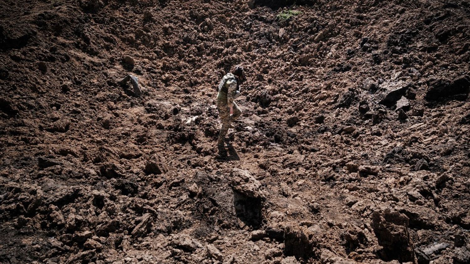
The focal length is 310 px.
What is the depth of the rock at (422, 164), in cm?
454.7
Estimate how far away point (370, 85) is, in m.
6.363
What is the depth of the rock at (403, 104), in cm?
567.2
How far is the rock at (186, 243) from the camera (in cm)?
370.7
